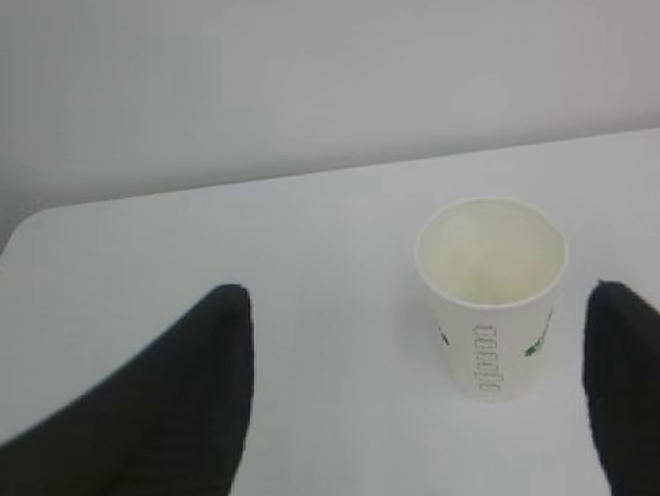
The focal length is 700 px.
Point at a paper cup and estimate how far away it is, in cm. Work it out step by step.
Position in the image: (491, 259)
Edge pixels: (457, 382), (505, 199)
Apparent size = √((505 − 457)² + (382 − 199)²) = 189 px
True size ≈ 12.3 cm
Distance from the camera = focal length × true size ÷ apparent size = 700 × 12.3 ÷ 189 = 45.6 cm
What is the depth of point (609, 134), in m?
0.644
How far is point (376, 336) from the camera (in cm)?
49.8
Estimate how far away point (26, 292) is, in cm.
56.0
